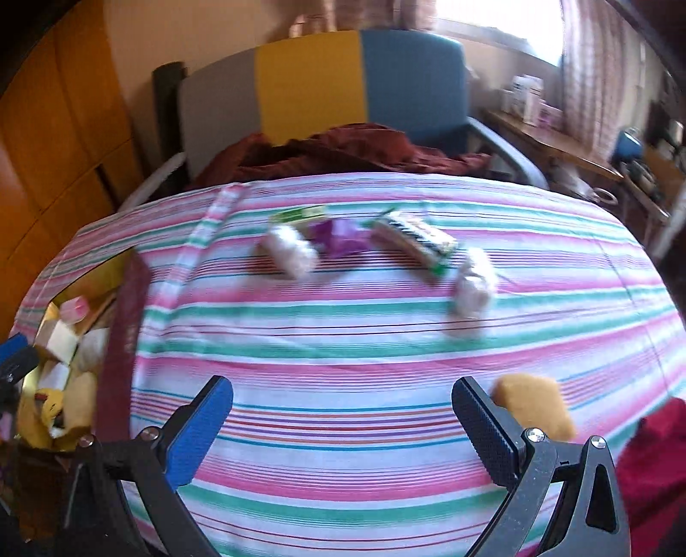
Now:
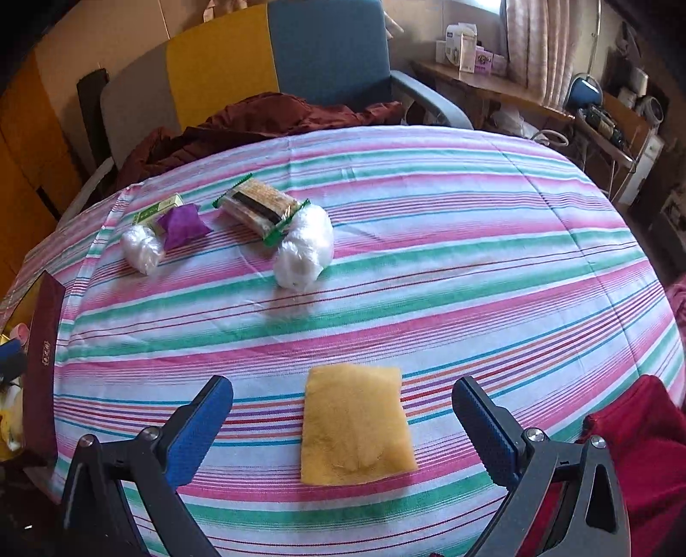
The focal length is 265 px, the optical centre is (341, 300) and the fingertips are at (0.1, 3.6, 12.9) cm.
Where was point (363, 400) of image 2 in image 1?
[541, 401]
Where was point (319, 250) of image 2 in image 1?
[491, 287]
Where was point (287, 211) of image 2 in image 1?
[445, 247]
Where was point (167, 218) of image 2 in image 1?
[327, 228]
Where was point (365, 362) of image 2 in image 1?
[530, 373]
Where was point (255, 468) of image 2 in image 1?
[449, 462]
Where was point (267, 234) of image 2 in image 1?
[434, 264]
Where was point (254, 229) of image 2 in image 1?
[418, 257]
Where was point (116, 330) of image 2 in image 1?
[258, 330]
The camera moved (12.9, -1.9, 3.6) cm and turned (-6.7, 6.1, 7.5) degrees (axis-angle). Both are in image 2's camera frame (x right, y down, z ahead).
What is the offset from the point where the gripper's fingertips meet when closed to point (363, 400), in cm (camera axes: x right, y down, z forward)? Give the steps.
Match in image 1: (541, 401)
Lens distortion: too large to triangulate
Estimated depth ≈ 13.1 cm
Right of the camera ≈ 1.1 cm
Down from the camera ≈ 5.2 cm
From the fingertips = (right, down, depth) - fingertips = (1.1, 5.2, 13.1) - (0.1, 3.6, 12.9) = (1.0, 1.6, 0.2) cm
If I closed now, would that point be between the fingertips? maybe
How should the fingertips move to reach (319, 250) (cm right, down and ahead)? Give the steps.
Match in image 1: (491, 287)
Lens distortion: too large to triangulate
Estimated depth ≈ 19.0 cm
Right of the camera = (x - centre x) × depth / focal length = (319 - 341) × 19.0 / 265 = -1.6 cm
Down from the camera = (y - centre y) × depth / focal length = (250 - 300) × 19.0 / 265 = -3.6 cm
From the fingertips = (right, down, depth) - fingertips = (-1.6, -3.6, 19.0) - (0.1, 3.6, 12.9) = (-1.7, -7.2, 6.1) cm
If I closed now, would that point be between the fingertips? no
